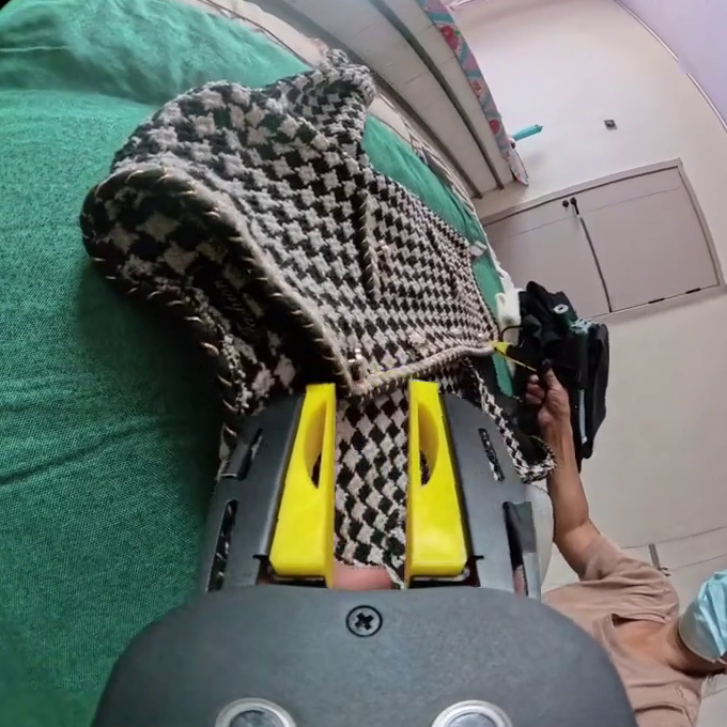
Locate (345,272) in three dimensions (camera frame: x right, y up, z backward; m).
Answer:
(-0.015, 0.077, -0.247)

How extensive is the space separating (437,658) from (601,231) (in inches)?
112.00

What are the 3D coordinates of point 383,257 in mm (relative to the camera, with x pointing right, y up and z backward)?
(20, 109, -298)

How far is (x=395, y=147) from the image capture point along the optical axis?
48.2 cm

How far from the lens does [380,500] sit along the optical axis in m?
0.226

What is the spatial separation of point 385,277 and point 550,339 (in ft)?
2.104

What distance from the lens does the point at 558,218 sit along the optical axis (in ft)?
6.652

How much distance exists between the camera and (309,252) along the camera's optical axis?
0.209 metres

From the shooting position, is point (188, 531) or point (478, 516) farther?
point (188, 531)

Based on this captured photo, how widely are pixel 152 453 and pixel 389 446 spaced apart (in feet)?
0.613

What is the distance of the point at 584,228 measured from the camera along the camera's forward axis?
75.65 inches

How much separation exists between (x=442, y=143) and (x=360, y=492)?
2.071 metres

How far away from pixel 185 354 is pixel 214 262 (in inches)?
1.93

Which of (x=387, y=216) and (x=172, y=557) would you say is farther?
(x=387, y=216)

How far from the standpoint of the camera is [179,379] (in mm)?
131

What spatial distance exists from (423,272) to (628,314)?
2.477 meters

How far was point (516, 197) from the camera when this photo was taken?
2.177 meters

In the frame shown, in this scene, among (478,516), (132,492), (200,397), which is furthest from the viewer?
(200,397)

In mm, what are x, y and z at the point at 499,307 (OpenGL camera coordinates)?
(408, 174, -845)

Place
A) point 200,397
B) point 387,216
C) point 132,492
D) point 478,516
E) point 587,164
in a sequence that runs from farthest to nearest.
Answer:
point 587,164, point 387,216, point 200,397, point 132,492, point 478,516

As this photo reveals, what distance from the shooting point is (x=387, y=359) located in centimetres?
26.3

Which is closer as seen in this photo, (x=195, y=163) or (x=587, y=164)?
(x=195, y=163)

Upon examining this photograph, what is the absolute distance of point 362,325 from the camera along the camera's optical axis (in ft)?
0.795
